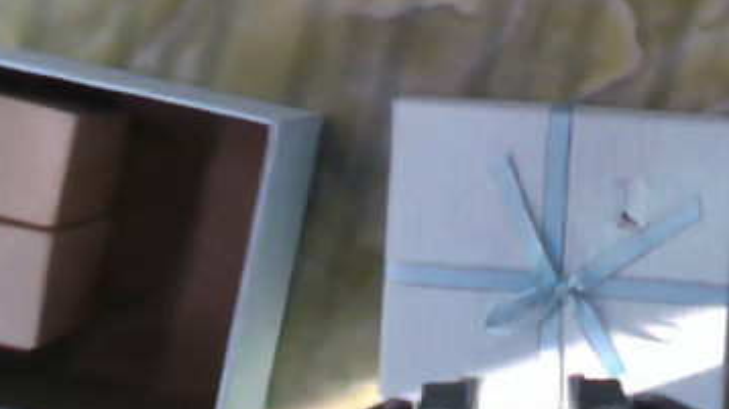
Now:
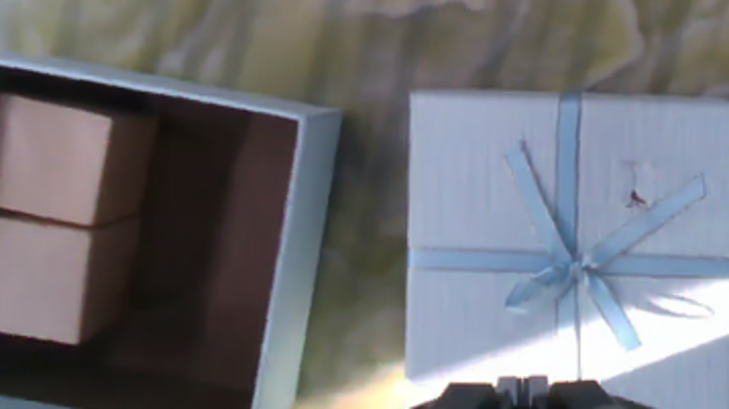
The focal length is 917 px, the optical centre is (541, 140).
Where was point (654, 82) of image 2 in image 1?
[652, 96]
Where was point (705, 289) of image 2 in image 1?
[697, 316]
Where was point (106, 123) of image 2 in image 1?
[71, 120]
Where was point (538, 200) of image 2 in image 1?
[523, 217]
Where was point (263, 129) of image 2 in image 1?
[235, 132]
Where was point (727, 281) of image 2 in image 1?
[721, 309]
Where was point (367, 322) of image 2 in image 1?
[341, 336]
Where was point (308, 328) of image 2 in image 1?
[279, 340]
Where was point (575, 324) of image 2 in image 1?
[558, 347]
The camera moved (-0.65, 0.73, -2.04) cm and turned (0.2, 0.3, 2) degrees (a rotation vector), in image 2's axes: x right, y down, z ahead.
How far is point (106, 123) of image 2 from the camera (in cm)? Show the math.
Same point in image 1: (71, 120)
Lens distortion: small
Corrected for the turn = (71, 120) rotated by (-0.2, -0.3, -2) degrees = (65, 140)
Parallax in x = 65 - 106 = -41 px
Pixels from centre = 65 - 541 = -476 px
Depth = (focal length * move right - pixels from centre * move ahead) / parallax = (917 * (-0.65) - (-476) * (-2.04)) / (-41) = (-596.05 - 971.04) / (-41) = -1567.09 / (-41) = 38.2 cm
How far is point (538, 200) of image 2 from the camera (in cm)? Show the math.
Same point in image 1: (523, 217)
Lens distortion: small
Corrected for the turn = (523, 217) rotated by (-0.2, -0.3, -2) degrees = (521, 221)
Parallax in y = 221 - 200 = 21 px
Pixels from centre = 221 - 140 = 81 px
Depth = (focal length * move down - pixels from centre * move ahead) / parallax = (917 * 0.73 - 81 * (-2.04)) / 21 = (669.41 - (-165.24)) / 21 = 834.65 / 21 = 39.7 cm
